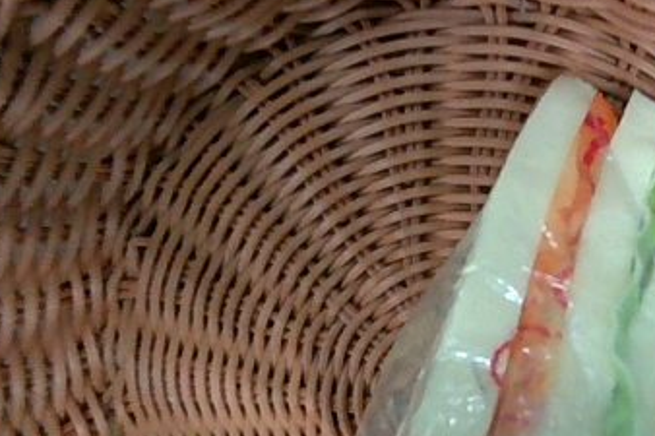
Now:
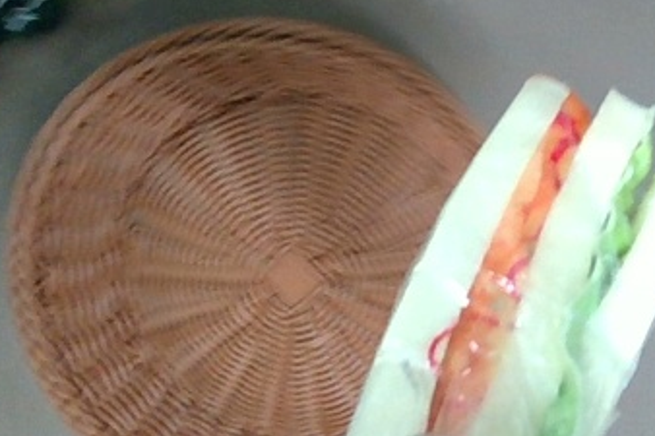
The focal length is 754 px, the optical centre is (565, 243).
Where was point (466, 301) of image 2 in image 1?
moved
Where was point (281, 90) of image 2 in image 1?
out of view
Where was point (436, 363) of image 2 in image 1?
moved
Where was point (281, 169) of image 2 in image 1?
[474, 162]
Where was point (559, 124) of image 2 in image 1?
moved
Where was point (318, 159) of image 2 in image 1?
hidden
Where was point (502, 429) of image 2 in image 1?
moved
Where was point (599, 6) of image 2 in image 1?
out of view
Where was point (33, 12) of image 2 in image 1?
out of view
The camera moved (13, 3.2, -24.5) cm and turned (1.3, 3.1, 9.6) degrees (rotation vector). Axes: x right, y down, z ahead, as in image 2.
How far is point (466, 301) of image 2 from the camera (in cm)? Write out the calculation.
Same point in image 1: it moved, so can't triangulate
Depth by eye ~ 12.1 cm
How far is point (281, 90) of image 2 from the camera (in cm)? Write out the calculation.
Same point in image 1: out of view, so can't triangulate
Depth by eye ~ 43.6 cm
